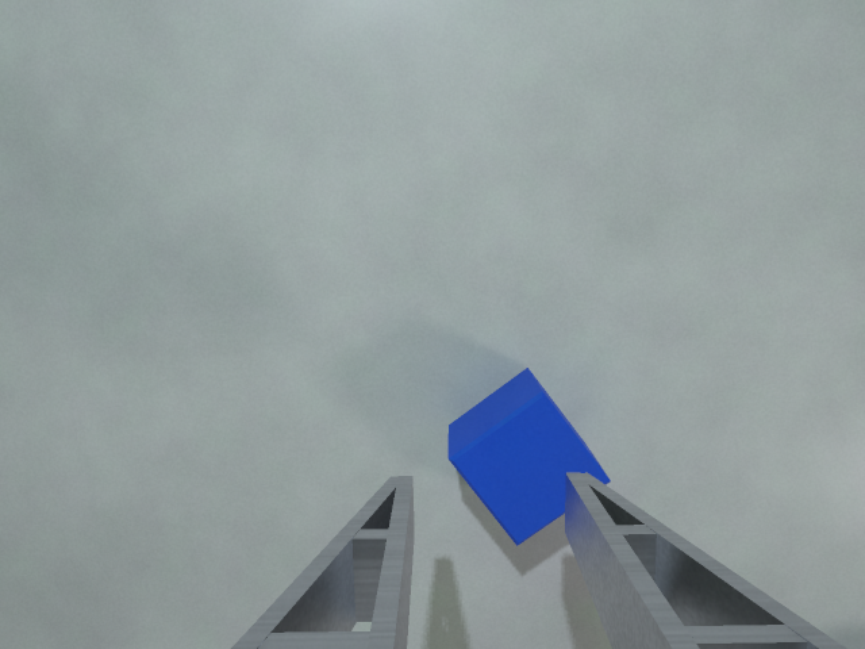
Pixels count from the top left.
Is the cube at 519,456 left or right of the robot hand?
Right.
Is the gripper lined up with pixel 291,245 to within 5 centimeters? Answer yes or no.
No.
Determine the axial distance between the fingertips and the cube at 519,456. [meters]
About 0.026 meters.
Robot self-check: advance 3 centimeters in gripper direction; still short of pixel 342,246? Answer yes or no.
Yes.
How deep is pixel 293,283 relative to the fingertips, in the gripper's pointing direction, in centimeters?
About 5.8 centimeters.
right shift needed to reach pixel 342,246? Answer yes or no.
No.
